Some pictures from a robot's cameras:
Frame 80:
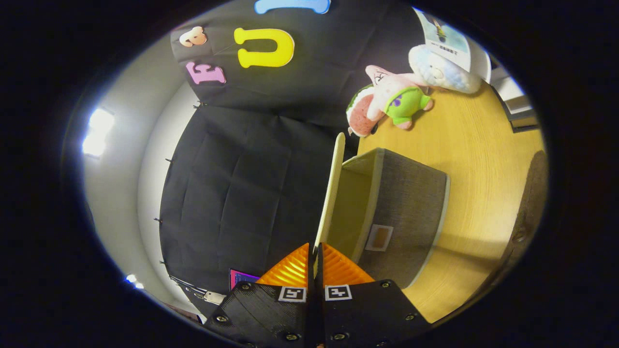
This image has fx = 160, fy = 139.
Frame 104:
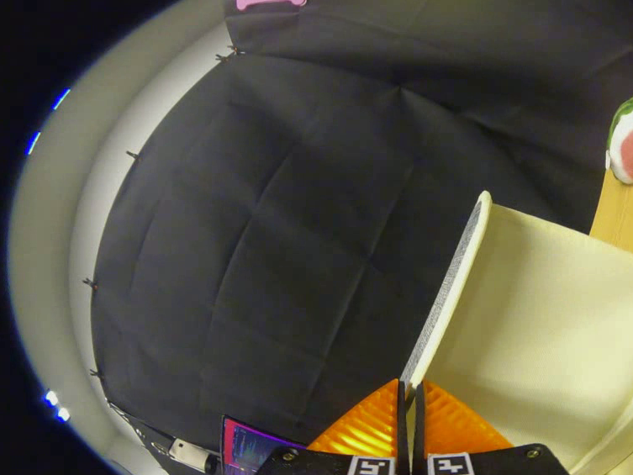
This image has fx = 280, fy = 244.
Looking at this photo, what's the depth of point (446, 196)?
About 71.3 cm.
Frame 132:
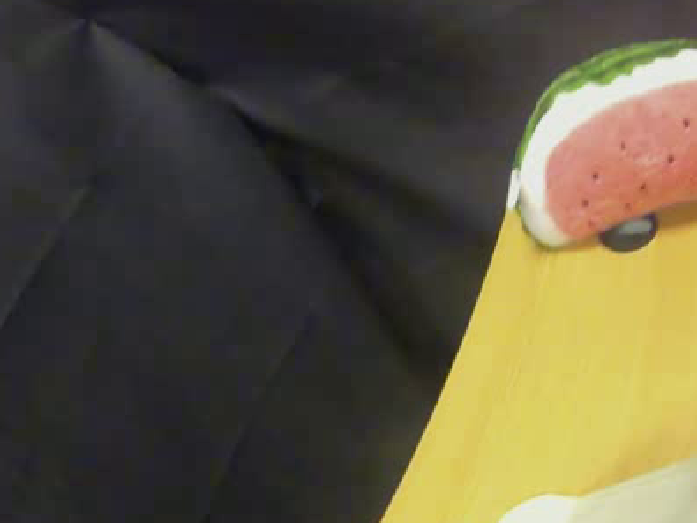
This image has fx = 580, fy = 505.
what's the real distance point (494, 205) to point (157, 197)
About 46.1 cm.
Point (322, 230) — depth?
About 91.3 cm.
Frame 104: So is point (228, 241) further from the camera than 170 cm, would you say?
No.
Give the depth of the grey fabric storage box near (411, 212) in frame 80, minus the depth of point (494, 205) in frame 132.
-62.1 cm.
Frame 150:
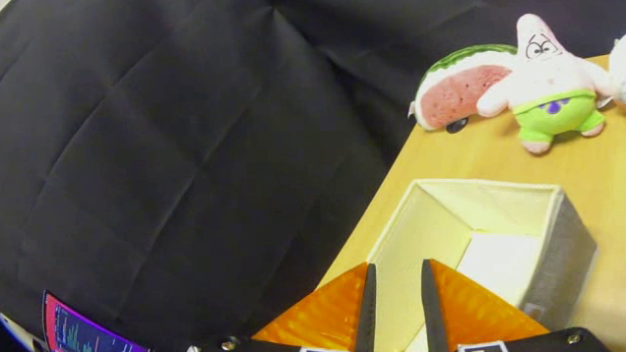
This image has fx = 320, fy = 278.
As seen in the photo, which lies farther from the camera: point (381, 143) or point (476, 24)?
Point (381, 143).
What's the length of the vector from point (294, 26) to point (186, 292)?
About 104.5 cm.
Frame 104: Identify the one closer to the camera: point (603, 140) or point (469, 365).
Point (469, 365).
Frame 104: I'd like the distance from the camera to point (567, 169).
About 55.3 cm.
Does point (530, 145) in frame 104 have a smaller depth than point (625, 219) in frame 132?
No.
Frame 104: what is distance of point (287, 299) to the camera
About 74.5 cm.
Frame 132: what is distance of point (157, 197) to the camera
About 76.9 cm.
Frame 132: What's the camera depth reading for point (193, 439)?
About 69.3 cm.
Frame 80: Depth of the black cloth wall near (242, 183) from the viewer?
About 100.3 cm.
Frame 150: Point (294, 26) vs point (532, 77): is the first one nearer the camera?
No.
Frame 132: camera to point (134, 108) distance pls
About 78.9 cm.
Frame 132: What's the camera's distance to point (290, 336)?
About 82.6 cm.
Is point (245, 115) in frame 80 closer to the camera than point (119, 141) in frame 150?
No.
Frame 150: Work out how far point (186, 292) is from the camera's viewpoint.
About 87.7 cm.
